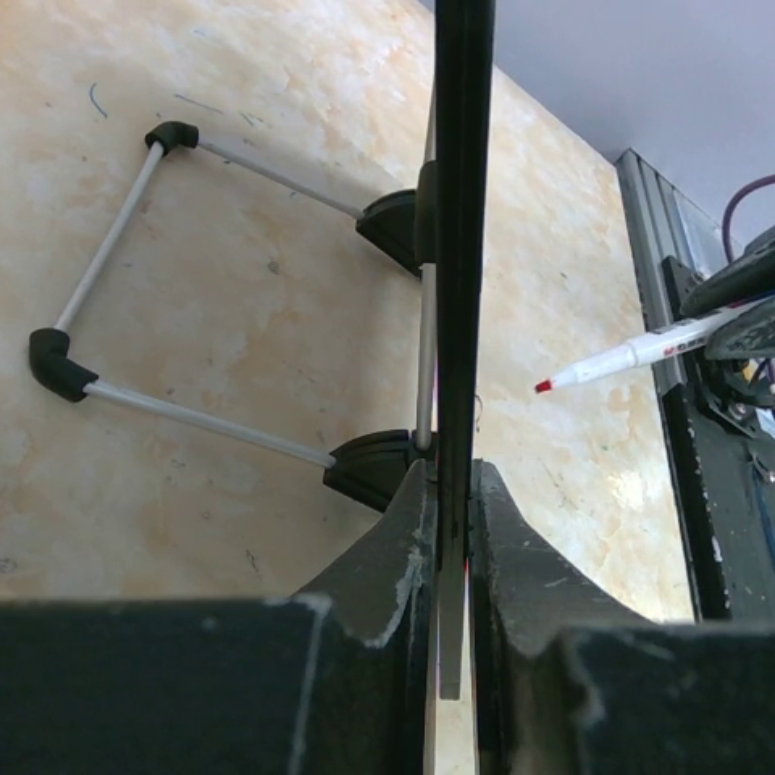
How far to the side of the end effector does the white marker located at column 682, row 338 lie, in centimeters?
Right: 7.3 centimeters
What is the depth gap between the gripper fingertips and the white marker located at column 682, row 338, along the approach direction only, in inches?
2.9 inches
